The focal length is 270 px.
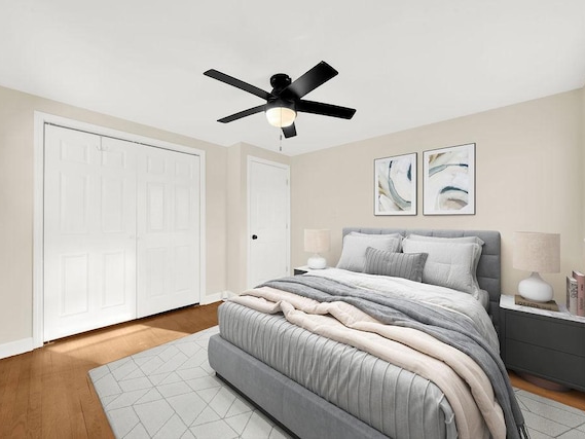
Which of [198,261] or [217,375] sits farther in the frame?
[198,261]

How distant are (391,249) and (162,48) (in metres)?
2.80

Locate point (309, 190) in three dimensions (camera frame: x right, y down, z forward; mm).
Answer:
(291, -479, 4502)

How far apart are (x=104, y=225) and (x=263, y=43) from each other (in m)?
2.63

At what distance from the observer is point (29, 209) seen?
2564 millimetres

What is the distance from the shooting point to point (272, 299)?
2.03 m

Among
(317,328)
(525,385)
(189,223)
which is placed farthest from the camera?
(189,223)

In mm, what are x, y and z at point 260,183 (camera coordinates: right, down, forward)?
(-512, -577, 4337)

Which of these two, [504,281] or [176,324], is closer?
[504,281]

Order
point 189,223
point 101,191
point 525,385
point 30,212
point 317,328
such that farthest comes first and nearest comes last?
point 189,223 > point 101,191 > point 30,212 > point 525,385 > point 317,328

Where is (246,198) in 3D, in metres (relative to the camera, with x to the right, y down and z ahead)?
(-0.70, -0.31, 4.09)

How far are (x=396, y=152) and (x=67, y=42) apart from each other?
132 inches

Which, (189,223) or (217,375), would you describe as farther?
(189,223)

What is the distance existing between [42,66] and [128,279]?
2245 mm

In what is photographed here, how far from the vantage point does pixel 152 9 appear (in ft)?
5.06

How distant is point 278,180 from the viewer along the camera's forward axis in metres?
4.62

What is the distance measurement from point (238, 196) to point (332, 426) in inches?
126

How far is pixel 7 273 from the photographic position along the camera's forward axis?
2456mm

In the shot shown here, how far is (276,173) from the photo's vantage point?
180 inches

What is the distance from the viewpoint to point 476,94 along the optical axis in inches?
98.6

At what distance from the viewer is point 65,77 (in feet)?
7.40

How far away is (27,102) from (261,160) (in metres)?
2.69

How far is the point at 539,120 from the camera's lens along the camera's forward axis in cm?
257
